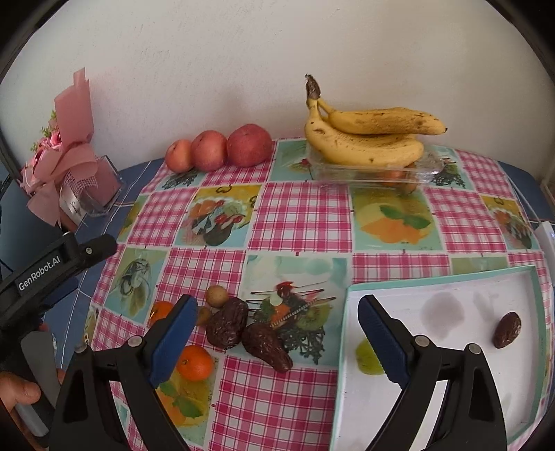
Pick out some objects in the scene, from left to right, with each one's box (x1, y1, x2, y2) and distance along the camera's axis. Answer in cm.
red peach: [165, 139, 193, 173]; 36.0 cm
red peach: [191, 130, 227, 172]; 33.3 cm
small brown longan: [205, 285, 229, 308]; 20.9 cm
dried red date: [206, 297, 248, 350]; 18.2 cm
red peach: [227, 124, 273, 167]; 31.4 cm
dried red date: [242, 323, 292, 373]; 16.9 cm
green fruit: [296, 304, 332, 331]; 19.9 cm
yellow banana: [305, 97, 424, 168]; 22.7 cm
clear plastic container: [306, 143, 444, 192]; 21.7 cm
yellow banana: [318, 97, 447, 135]; 21.4 cm
green fruit: [355, 338, 384, 375]; 13.6 cm

